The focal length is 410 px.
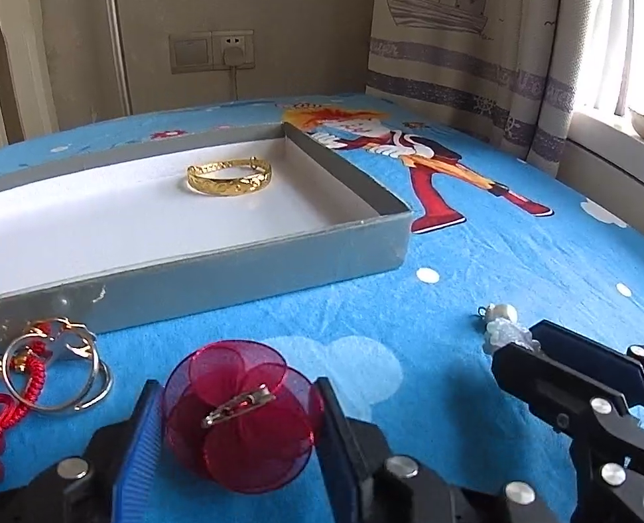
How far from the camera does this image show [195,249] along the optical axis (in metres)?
0.214

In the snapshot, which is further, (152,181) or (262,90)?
(262,90)

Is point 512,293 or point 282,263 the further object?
point 512,293

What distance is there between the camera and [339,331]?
173 mm

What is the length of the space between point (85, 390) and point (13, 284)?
103mm

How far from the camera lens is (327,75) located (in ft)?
2.827

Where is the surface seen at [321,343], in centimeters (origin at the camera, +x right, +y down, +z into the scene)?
(0.0, 3.3, 16.7)

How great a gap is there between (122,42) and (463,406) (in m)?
0.797

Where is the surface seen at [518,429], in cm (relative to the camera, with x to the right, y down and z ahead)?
(7.8, 6.1, 13.5)

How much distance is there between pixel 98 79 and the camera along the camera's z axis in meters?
0.711

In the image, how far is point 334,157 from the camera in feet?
0.868

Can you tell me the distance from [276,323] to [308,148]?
6.43 inches

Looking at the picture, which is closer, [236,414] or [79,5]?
[236,414]

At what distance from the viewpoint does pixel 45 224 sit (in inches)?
8.95

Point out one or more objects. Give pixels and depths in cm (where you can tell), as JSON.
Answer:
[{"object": "grey tray", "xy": [174, 286], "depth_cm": 16.0}, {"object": "ship-print curtain", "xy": [471, 7], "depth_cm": 52.8}, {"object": "silver ring", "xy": [54, 372]}, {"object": "red flower clip", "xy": [242, 426], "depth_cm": 9.8}, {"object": "gold bangle", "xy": [229, 177]}]

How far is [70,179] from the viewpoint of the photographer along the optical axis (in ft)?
0.856

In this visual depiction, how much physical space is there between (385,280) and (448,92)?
50.1 cm

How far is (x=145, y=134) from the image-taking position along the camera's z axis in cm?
41.1
